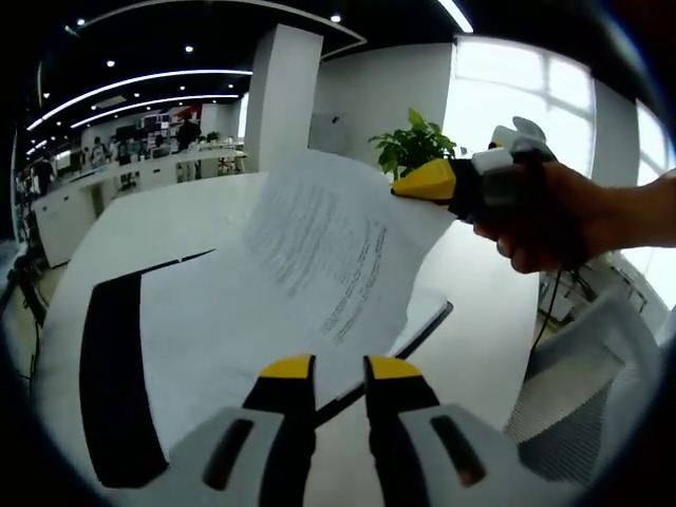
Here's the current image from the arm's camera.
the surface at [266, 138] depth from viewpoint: 2.42 metres
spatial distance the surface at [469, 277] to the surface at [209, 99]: 7.54 metres
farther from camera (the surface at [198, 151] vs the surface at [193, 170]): the surface at [193, 170]
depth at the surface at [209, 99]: 4.60 metres
